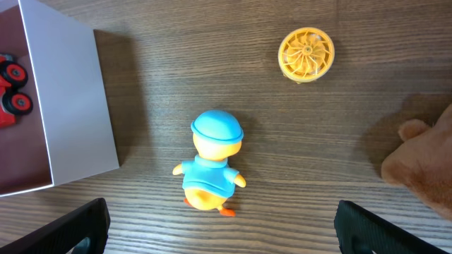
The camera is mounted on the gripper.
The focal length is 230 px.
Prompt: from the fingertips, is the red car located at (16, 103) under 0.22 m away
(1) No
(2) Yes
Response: 1

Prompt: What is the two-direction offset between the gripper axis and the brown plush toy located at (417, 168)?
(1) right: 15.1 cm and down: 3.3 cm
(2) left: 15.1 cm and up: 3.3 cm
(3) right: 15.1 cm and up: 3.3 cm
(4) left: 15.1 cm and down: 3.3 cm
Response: 1

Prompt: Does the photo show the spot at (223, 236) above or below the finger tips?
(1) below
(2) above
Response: 1

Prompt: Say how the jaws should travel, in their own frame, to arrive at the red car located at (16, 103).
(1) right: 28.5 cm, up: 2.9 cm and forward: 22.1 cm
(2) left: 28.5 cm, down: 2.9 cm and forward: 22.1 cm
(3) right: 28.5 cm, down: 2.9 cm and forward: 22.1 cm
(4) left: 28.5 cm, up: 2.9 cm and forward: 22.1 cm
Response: 2

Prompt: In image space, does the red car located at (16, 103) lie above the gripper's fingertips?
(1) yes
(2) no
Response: 1

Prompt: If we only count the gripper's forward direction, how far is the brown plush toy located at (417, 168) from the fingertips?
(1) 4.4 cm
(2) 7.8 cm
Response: 2

